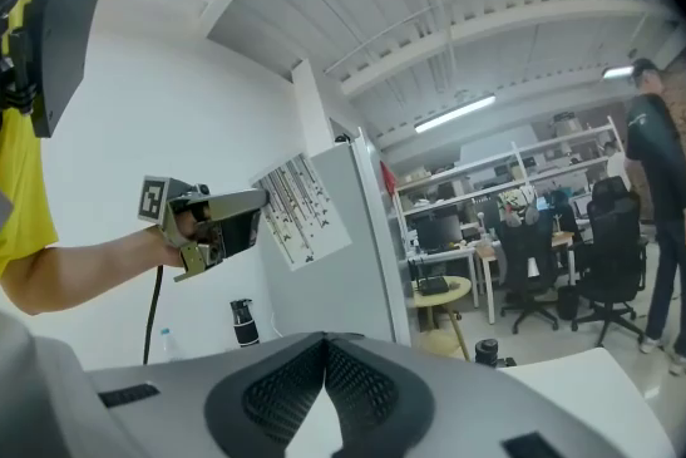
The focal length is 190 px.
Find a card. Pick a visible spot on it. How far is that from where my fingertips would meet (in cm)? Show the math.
Where the fingertips would meet: pixel (312, 326), depth ≈ 10.7 cm
Card: pixel (300, 213), depth ≈ 23.7 cm
Forward = object depth - fingertip depth = 23.7 - 10.7 = 13.0 cm
Right of the fingertips ≈ -2.3 cm
Down from the fingertips ≈ -8.3 cm
Straight-line distance = √(forward² + right² + down²) = √(13.0² + (-2.3)² + (-8.3)²) = 15.6 cm
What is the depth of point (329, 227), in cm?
23.5
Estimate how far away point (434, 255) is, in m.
2.379
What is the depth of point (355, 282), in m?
0.624
